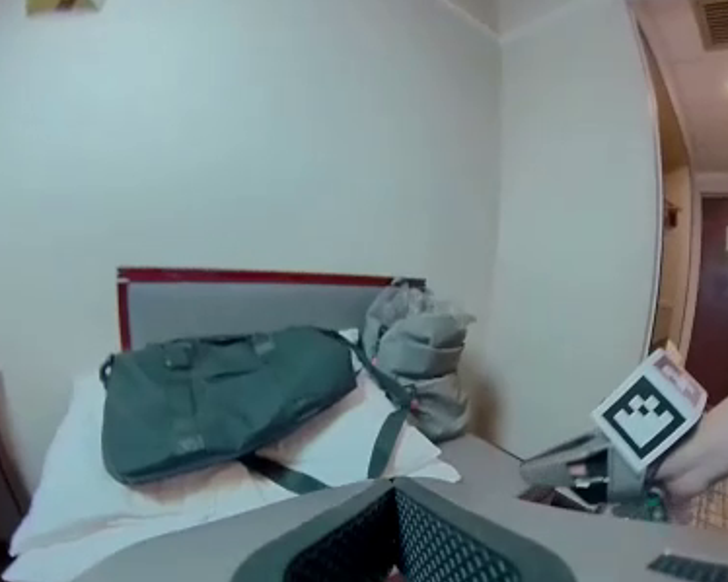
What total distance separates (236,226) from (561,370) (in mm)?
1198

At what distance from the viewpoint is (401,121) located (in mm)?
956

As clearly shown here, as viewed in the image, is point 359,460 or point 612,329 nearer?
point 359,460

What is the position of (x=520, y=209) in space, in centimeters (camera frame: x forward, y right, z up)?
(115.9, 65.9, 36.4)

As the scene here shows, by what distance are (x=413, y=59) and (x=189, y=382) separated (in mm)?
1232

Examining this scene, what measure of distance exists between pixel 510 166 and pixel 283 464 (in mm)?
1388

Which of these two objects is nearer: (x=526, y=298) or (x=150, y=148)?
(x=150, y=148)

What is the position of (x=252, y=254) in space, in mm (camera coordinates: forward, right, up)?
(758, -291, 100)

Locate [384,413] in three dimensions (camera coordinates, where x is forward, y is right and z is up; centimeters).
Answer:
(54.8, 3.8, -24.1)

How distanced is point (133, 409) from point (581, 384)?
1293 mm

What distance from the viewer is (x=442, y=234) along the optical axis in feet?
3.54

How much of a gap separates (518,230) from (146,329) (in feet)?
4.37

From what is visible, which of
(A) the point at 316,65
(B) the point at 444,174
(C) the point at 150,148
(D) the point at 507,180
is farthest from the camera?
(D) the point at 507,180

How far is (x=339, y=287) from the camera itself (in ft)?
2.77

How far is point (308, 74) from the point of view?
0.79 metres

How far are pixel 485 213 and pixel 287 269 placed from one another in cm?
86.4

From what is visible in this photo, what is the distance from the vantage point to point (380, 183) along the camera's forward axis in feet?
3.06

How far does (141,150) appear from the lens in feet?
2.00

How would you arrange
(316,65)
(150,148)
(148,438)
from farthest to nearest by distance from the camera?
(316,65) > (150,148) > (148,438)

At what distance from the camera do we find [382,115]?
36.13 inches

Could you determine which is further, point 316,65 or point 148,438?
point 316,65

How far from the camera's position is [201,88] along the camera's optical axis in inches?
26.00

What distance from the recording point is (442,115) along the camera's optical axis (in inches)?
41.04
